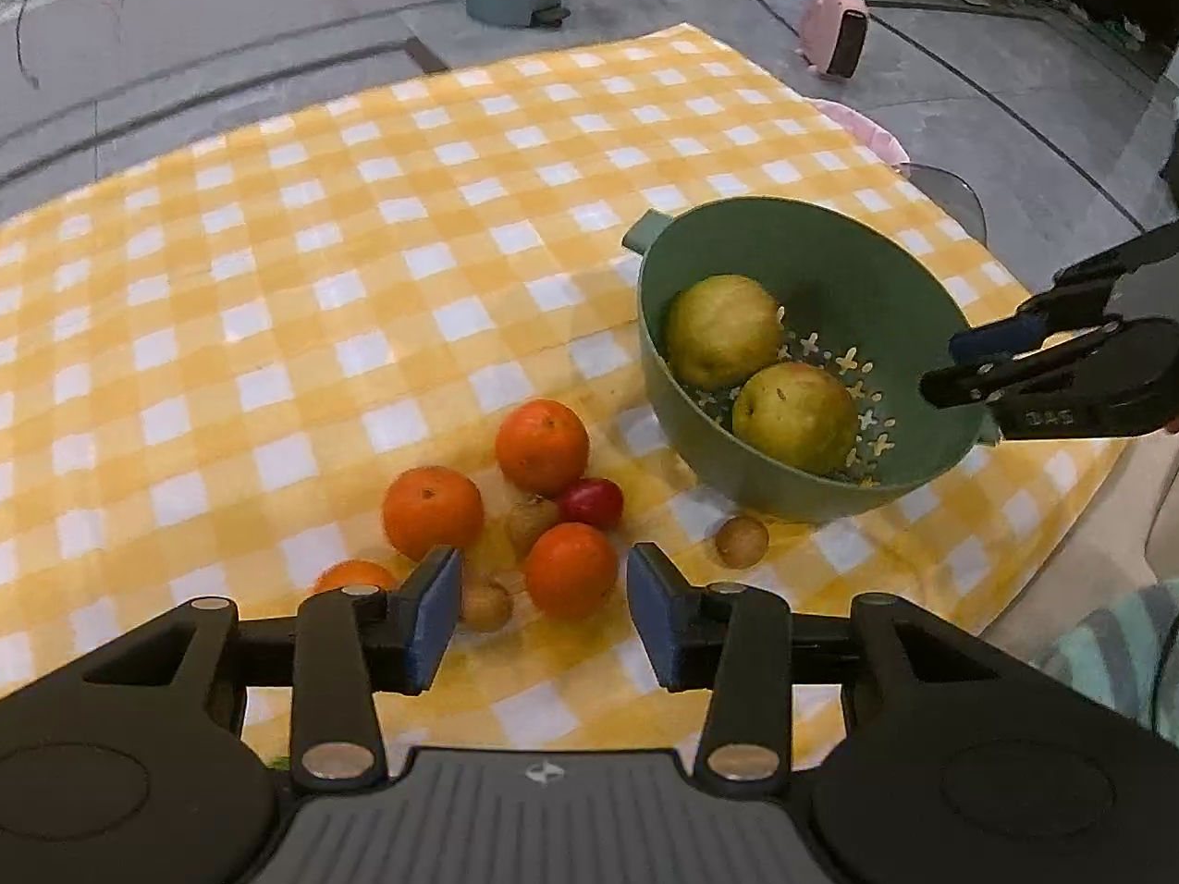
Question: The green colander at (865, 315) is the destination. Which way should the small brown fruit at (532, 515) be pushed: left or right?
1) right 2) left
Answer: 1) right

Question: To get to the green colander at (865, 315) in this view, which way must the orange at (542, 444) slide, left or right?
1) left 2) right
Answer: 2) right

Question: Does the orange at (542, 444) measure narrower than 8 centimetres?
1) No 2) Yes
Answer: 2) Yes

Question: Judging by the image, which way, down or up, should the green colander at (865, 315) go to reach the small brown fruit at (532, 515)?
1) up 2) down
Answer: 2) down

